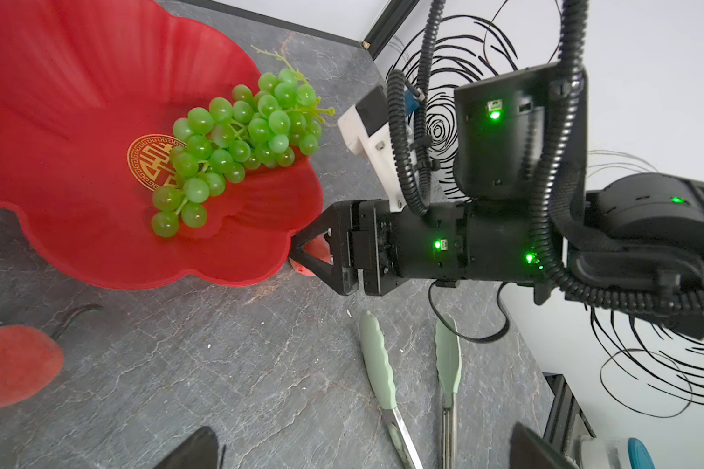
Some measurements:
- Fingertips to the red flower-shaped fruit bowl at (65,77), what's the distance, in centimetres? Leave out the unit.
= 32.7
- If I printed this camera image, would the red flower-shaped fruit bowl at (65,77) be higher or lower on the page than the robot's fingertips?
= higher
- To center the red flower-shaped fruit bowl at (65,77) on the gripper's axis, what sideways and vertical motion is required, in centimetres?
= left 22.6; up 9.8
